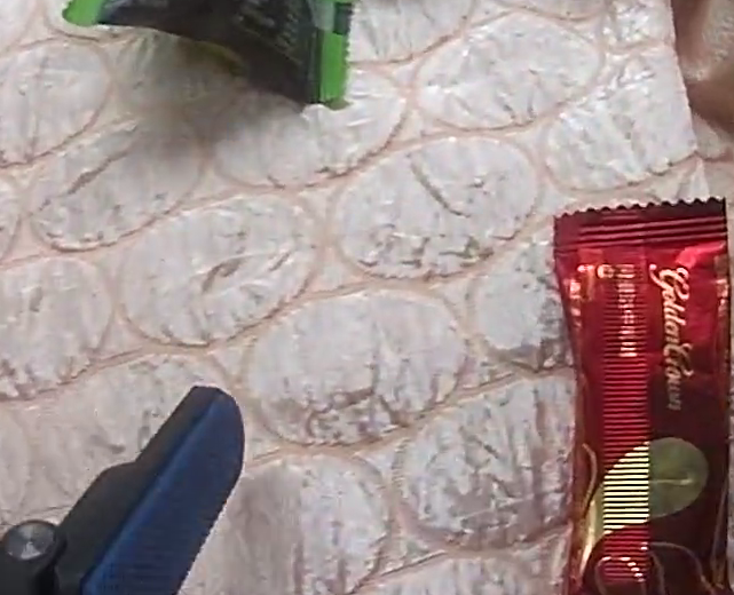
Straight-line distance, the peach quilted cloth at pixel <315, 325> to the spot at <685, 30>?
Approx. 11.2 cm.
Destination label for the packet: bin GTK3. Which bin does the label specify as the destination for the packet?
The label specifies bin GTK3.
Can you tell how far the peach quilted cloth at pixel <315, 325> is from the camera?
Approx. 13.7 cm.
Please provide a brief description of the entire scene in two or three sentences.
A pale, slightly shiny quilted cloth with an oval pattern and peach-toned seams covers most of the view. A red wrapped packet marked "Golden Crown" lies at the right, and a dark packet with bright green ends is partly visible at the top. A black and blue gripper finger extends into view at the lower left.
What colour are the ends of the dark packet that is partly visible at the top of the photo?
The ends of the dark packet are bright green.
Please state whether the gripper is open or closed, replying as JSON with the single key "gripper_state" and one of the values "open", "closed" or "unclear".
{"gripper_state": "unclear"}
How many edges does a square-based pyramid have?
Eight edges
